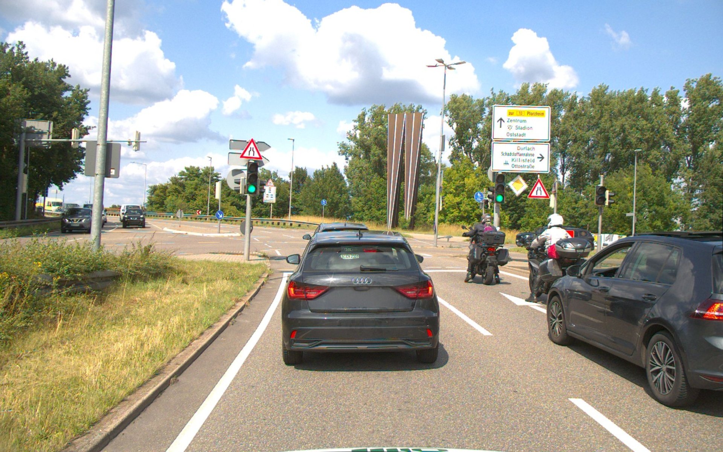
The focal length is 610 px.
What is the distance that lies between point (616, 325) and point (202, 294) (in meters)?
7.27

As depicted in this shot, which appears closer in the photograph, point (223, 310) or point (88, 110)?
point (223, 310)

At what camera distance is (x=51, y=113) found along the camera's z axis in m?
42.7

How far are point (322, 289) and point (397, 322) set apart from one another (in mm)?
833

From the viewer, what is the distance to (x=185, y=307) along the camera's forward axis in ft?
31.0

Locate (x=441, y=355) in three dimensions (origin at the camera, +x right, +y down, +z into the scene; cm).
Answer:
(75, 129, 618)

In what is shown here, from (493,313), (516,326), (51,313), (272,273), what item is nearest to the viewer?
(51,313)

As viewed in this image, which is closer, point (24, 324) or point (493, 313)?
point (24, 324)

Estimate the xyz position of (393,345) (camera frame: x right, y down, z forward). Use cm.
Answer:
(26, 118, 613)

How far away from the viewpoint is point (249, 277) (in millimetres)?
14976

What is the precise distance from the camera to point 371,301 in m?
6.26

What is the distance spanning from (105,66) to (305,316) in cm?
701

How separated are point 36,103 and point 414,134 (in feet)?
116

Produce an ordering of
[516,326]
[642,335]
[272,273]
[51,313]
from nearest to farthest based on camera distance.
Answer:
[642,335] < [51,313] < [516,326] < [272,273]

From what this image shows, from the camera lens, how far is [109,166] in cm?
1088

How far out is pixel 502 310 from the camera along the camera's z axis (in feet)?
35.2

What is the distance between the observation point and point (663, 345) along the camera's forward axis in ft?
18.2

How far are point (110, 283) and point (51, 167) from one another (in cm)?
4239

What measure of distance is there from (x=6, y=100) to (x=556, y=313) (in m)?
42.7

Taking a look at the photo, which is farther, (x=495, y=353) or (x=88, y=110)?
(x=88, y=110)

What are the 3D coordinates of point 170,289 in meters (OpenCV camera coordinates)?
(-3.66, 1.18, 11.31)

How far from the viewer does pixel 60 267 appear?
854 cm

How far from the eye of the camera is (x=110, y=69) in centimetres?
1078
